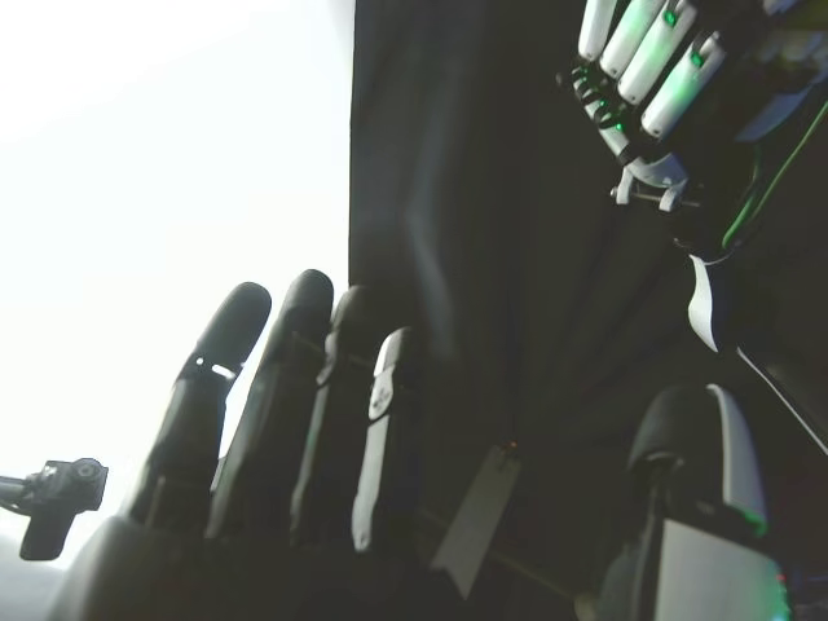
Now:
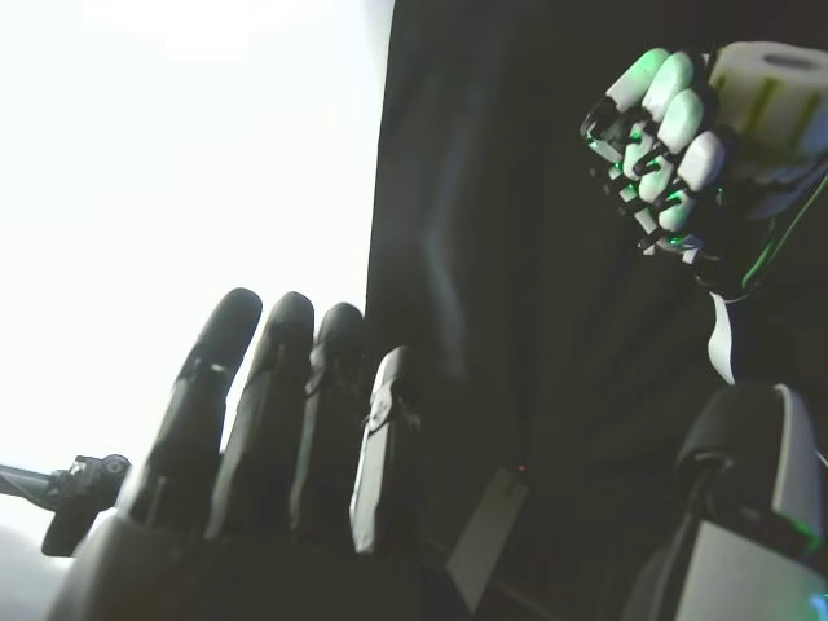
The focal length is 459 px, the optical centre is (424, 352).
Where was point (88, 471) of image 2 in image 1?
[59, 476]
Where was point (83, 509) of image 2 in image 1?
[57, 513]
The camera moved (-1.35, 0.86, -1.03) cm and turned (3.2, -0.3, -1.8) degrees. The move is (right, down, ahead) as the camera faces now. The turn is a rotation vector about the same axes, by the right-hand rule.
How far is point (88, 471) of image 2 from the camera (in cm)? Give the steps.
Same point in image 1: (59, 476)
Lens distortion: too large to triangulate
Depth ≈ 27.0 cm
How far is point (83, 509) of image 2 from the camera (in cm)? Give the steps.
Same point in image 1: (57, 513)
Lens distortion: too large to triangulate
Depth ≈ 27.7 cm
